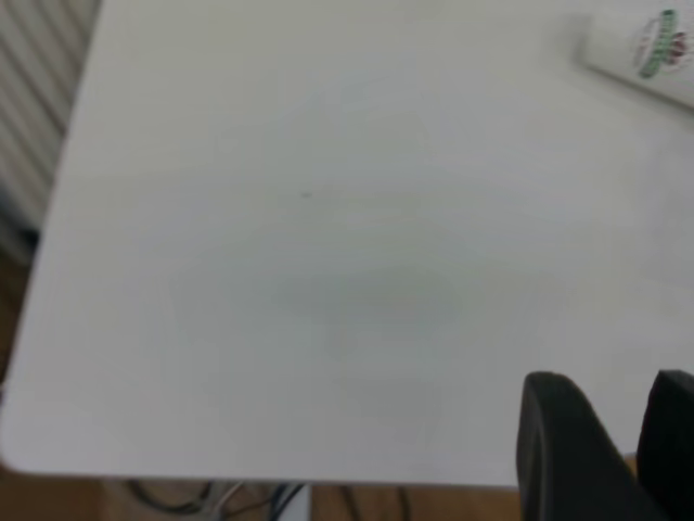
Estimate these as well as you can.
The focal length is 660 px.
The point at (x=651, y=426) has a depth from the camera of 11.7 centimeters.
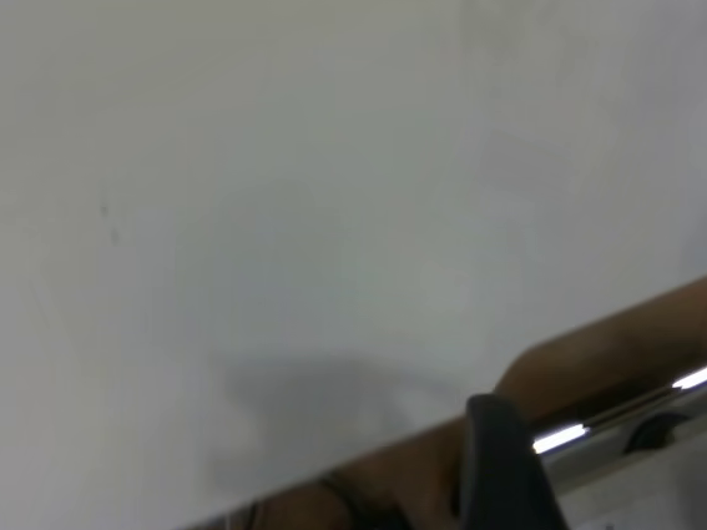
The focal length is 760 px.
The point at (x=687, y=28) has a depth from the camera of 55.1 centimeters.
